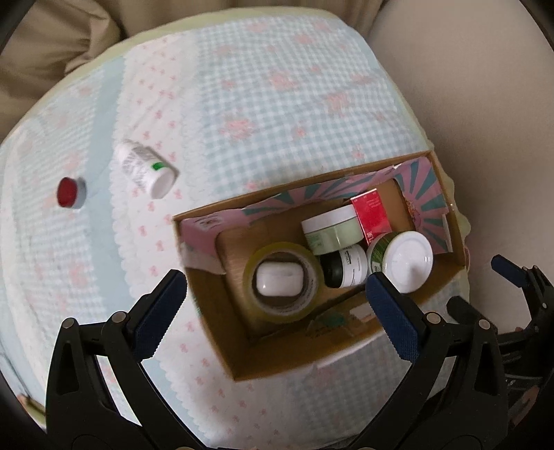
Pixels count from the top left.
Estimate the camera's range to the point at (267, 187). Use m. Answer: 0.310 m
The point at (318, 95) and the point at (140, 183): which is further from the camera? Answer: The point at (318, 95)
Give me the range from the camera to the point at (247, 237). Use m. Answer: 0.290 m
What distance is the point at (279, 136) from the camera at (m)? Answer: 0.322 m
